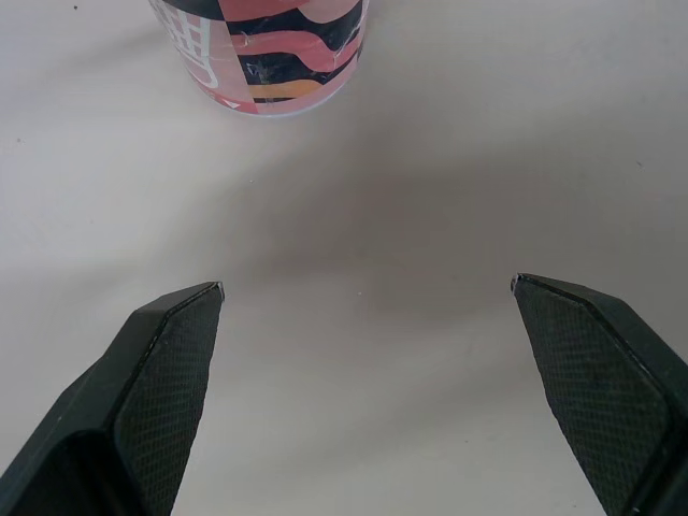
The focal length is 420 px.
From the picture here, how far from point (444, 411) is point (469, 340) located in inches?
0.89

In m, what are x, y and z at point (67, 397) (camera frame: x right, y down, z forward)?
(-0.042, 0.021, 0.062)

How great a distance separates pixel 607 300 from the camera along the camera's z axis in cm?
7.7

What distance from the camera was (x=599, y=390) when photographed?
72mm

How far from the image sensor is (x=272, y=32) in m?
0.110

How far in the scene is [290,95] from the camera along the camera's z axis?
143 mm

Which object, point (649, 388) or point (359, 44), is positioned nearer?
point (649, 388)

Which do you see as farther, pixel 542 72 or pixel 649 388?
pixel 542 72

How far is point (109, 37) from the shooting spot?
0.152 meters

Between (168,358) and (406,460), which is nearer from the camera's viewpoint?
(168,358)

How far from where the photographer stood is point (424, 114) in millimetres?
153

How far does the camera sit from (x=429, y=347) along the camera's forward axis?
0.132 metres

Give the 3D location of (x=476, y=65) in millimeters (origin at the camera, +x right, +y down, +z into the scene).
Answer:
(49, -72, 157)

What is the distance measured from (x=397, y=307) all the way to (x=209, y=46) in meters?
0.095

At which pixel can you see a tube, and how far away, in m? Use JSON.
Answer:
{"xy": [257, 54], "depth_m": 0.118}

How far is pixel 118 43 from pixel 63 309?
0.317ft

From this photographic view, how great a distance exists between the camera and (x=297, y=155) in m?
0.149

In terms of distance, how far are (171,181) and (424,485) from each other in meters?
0.127
